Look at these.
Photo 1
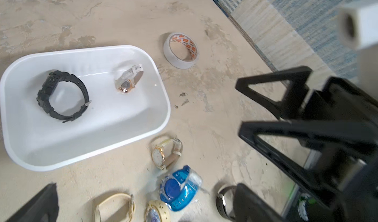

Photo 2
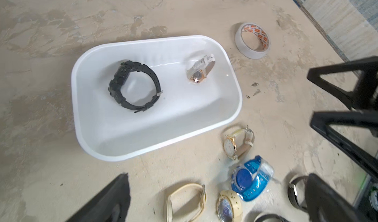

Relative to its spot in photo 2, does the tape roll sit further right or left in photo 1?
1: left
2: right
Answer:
1
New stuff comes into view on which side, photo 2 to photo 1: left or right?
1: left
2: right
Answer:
2
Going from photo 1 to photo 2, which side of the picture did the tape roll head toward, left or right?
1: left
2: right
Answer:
2
